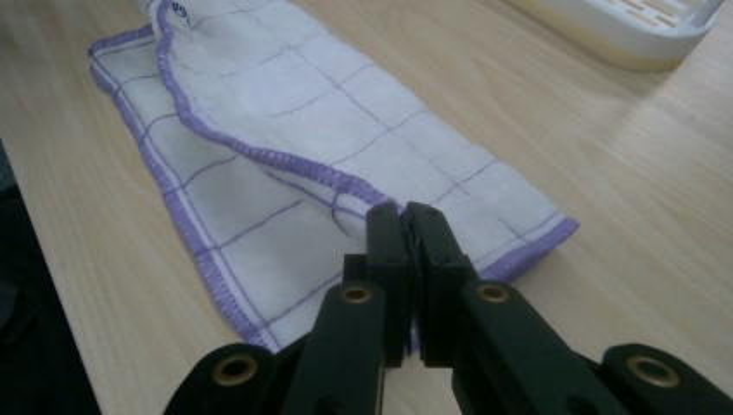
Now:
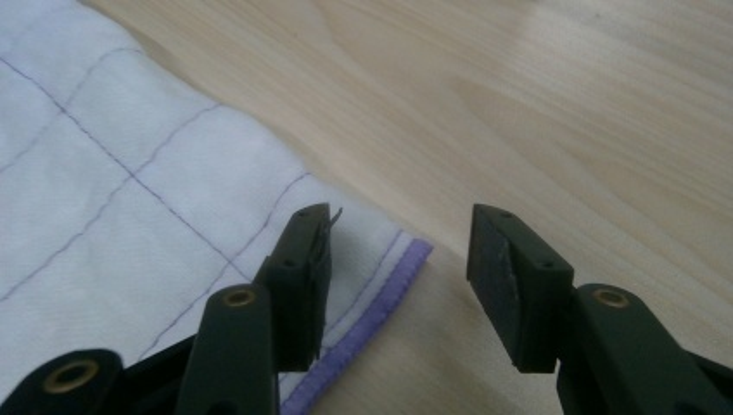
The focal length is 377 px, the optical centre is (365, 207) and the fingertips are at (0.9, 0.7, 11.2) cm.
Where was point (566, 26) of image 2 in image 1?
[667, 121]
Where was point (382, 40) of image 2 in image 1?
[530, 104]
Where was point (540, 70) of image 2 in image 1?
[644, 146]
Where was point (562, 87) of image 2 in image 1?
[660, 161]
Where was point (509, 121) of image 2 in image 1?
[618, 176]
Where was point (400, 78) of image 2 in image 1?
[541, 132]
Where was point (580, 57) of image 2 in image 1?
[677, 144]
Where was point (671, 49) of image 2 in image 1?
out of view
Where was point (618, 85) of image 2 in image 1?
[704, 169]
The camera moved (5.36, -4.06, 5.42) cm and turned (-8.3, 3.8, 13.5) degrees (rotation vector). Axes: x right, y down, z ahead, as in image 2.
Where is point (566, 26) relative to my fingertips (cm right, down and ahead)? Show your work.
In image 1: (667, 121)
Lens distortion: small
With the camera's turn undone = (667, 121) rotated by (8.3, -3.8, -13.5) degrees = (609, 0)
Disparity in x = 609 - 566 = 43 px
Pixels from centre = 609 - 365 = 244 px
Depth = (focal length × move right - pixels from centre × move ahead) / disparity = (377 × 5.36 - 244 × 5.42) / 43 = (2020.72 - 1322.48) / 43 = 698.24 / 43 = 16.2 cm
Right of the camera = (x - centre x) × depth / focal length = (566 - 365) × 16.2 / 377 = 8.6 cm
Down from the camera = (y - centre y) × depth / focal length = (26 - 207) × 16.2 / 377 = -7.8 cm
From the fingertips = (right, down, depth) - fingertips = (8.6, -7.8, 16.2) - (0.9, 0.7, 11.2) = (7.7, -8.5, 5.0) cm
If I closed now, would that point be between the fingertips? no
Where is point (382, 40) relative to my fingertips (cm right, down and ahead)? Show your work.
In image 1: (530, 104)
Lens distortion: small
With the camera's turn undone = (530, 104) rotated by (8.3, -3.8, -13.5) degrees = (474, 11)
Disparity in x = 474 - 382 = 92 px
Pixels from centre = 474 - 365 = 109 px
Depth = (focal length × move right - pixels from centre × move ahead) / disparity = (377 × 5.36 - 109 × 5.42) / 92 = (2020.72 - 590.78) / 92 = 1429.94 / 92 = 15.5 cm
Right of the camera = (x - centre x) × depth / focal length = (382 - 365) × 15.5 / 377 = 0.7 cm
Down from the camera = (y - centre y) × depth / focal length = (40 - 207) × 15.5 / 377 = -6.9 cm
From the fingertips = (right, down, depth) - fingertips = (0.7, -6.9, 15.5) - (0.9, 0.7, 11.2) = (-0.2, -7.6, 4.3) cm
If I closed now, would that point be between the fingertips? no
